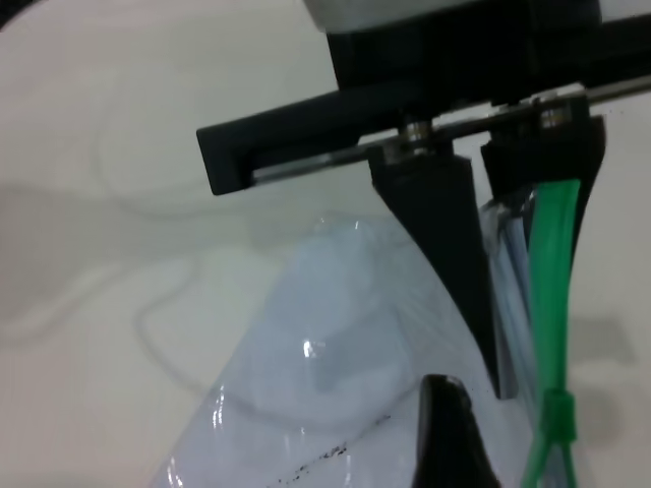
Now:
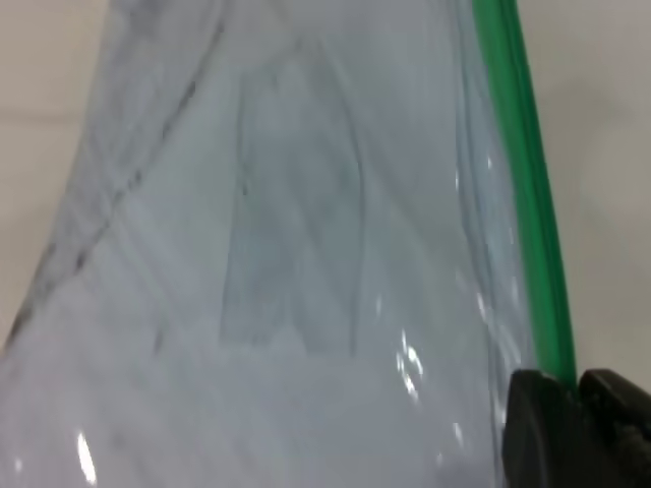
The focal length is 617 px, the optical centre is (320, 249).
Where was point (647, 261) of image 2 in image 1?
out of view
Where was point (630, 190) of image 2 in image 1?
out of view
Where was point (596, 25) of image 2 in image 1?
out of view
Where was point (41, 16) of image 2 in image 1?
[267, 210]
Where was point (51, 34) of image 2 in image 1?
[274, 227]
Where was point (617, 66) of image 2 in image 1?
out of view
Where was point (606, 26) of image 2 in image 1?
out of view
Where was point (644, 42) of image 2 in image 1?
out of view
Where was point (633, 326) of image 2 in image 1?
out of view
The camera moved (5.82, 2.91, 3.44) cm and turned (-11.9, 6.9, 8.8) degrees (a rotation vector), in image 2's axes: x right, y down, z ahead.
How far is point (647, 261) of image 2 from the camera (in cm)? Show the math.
Same point in image 1: out of view, so can't triangulate
Depth by eye ≈ 23.4 cm
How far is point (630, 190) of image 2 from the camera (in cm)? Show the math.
Same point in image 1: out of view, so can't triangulate
Depth by eye ≈ 24.6 cm
